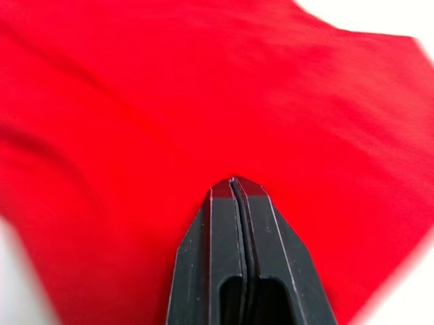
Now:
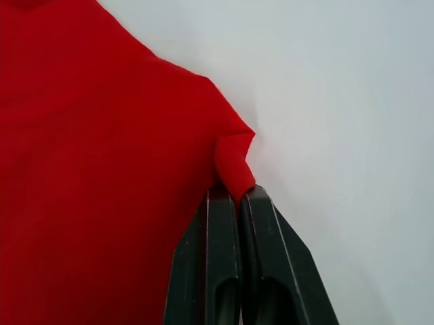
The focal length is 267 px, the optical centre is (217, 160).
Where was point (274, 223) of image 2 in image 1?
on the gripper
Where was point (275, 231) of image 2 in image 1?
on the gripper
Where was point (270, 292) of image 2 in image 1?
on the gripper
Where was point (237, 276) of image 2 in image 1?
on the gripper
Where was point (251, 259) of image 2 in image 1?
on the gripper
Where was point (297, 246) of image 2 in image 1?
on the gripper
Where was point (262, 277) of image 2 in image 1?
on the gripper
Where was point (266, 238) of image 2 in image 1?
on the gripper
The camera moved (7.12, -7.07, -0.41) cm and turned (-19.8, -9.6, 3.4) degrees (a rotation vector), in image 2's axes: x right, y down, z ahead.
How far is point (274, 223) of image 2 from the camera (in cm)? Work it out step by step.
In image 1: it moves with the camera, so can't triangulate
Depth ≈ 6.6 cm
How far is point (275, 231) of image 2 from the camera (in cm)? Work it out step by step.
In image 1: it moves with the camera, so can't triangulate
Depth ≈ 6.4 cm
